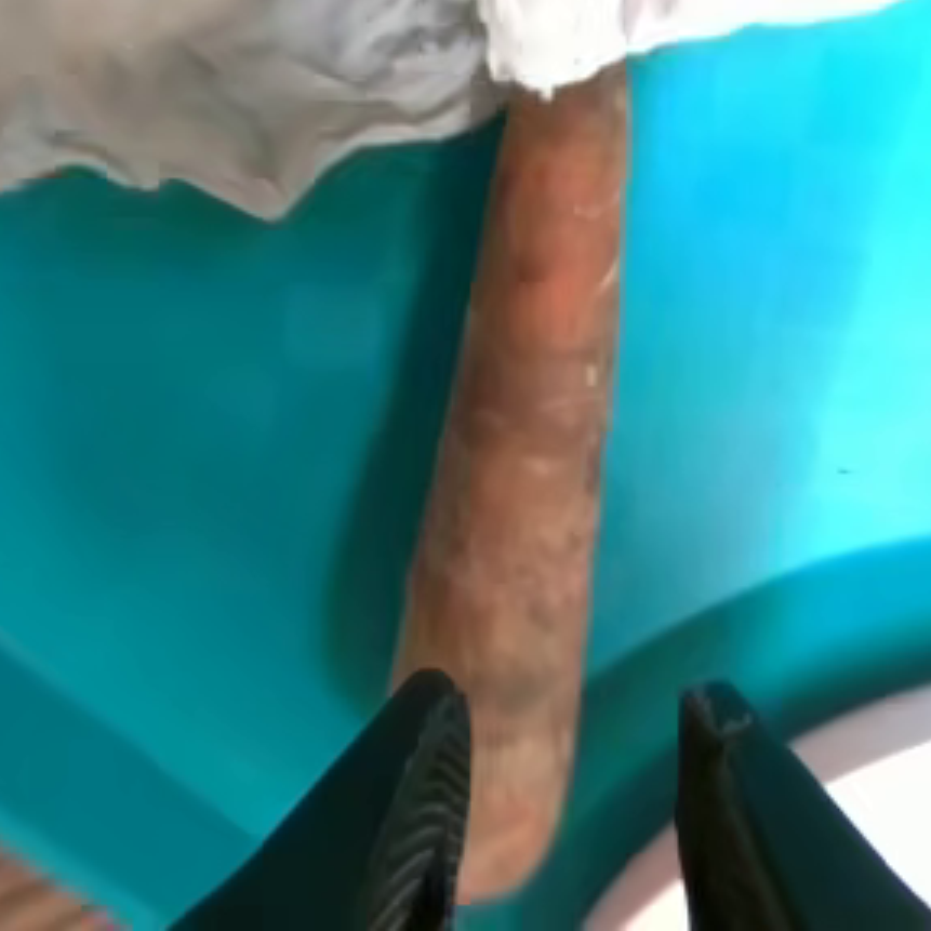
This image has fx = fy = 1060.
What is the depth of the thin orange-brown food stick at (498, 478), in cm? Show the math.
Real size ≈ 2.0 cm
Edges: (435, 471), (596, 489)
Size in pixels = √((596 − 435)² + (489 − 471)²) = 162 px
Depth = focal length × real size / size in pixels = 1060 × 2.0 / 162 = 13.1 cm
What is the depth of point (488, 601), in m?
0.13
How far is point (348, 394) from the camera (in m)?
0.14
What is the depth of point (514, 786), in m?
0.14
